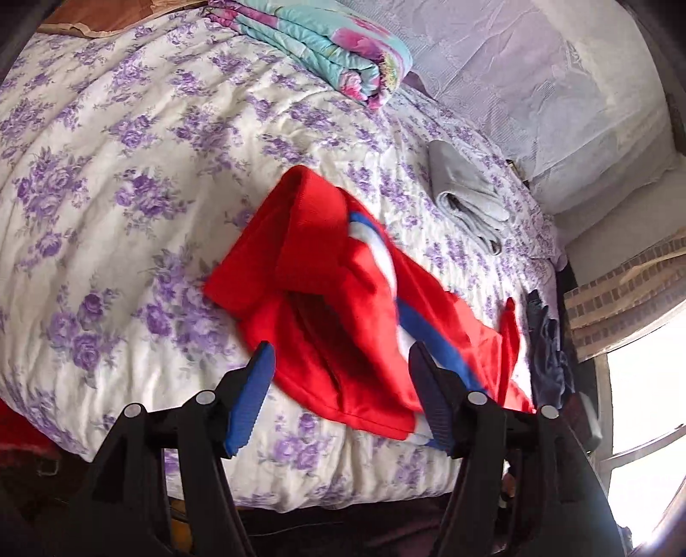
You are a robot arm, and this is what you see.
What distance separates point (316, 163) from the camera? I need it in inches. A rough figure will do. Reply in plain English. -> Approximately 11 inches.
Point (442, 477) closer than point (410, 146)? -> yes
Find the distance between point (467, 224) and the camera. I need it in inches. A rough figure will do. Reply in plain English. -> Point (467, 224) sits about 19 inches away.
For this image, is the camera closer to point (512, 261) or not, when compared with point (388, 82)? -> no
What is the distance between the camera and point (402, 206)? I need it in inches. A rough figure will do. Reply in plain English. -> Roughly 14 inches.
